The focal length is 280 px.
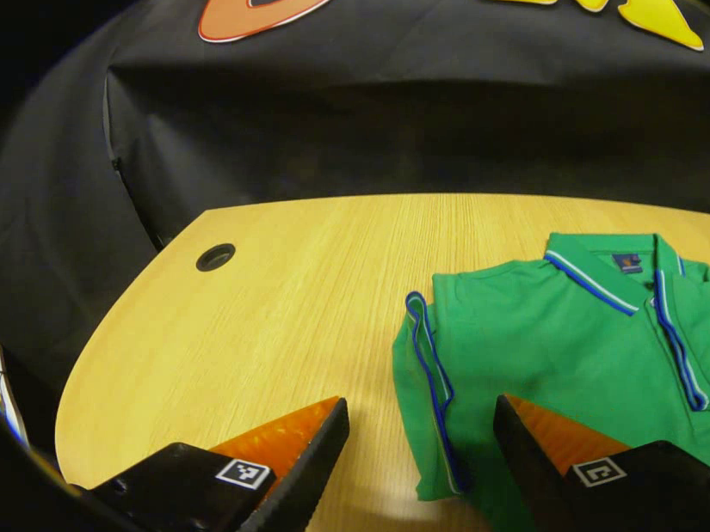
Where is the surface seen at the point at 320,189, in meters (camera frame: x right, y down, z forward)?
(-0.053, -0.122, 0.377)

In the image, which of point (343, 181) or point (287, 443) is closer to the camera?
point (287, 443)

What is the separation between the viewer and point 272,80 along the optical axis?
0.856 feet

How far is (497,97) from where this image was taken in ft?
0.747

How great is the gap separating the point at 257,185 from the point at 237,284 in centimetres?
20.3

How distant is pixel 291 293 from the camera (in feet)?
0.786

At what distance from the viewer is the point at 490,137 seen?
0.269m

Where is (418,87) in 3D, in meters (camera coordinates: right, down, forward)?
(0.057, -0.231, 0.245)

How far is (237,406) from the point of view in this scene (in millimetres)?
165

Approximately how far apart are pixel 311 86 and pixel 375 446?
0.392 metres

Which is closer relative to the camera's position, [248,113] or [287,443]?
[287,443]

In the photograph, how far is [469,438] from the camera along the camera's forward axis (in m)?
0.115

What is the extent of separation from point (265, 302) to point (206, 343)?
0.242ft

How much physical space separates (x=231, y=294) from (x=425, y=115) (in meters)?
0.304

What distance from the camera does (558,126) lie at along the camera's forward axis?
0.228 meters

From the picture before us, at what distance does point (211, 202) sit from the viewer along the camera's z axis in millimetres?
423

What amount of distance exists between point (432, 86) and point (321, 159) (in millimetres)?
175

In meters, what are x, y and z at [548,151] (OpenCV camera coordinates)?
(0.236, -0.171, 0.258)

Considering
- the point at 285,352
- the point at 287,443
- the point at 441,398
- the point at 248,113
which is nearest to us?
the point at 287,443

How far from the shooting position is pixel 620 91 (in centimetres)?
15.0

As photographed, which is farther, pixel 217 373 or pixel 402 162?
pixel 402 162

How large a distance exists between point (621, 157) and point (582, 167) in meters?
0.077

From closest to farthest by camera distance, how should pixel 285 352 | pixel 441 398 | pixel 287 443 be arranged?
1. pixel 287 443
2. pixel 441 398
3. pixel 285 352
